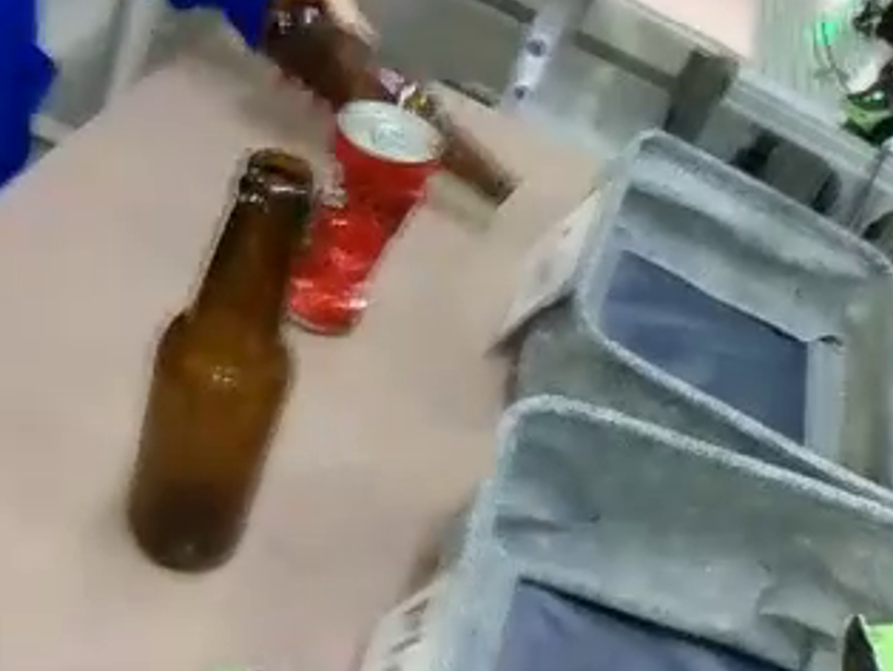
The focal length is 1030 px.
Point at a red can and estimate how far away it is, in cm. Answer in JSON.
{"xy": [388, 152], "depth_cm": 49.1}
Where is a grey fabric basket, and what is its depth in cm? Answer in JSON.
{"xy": [678, 214], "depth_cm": 73.9}
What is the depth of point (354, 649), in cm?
43.4
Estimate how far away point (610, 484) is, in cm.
47.5
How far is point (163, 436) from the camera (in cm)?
37.5
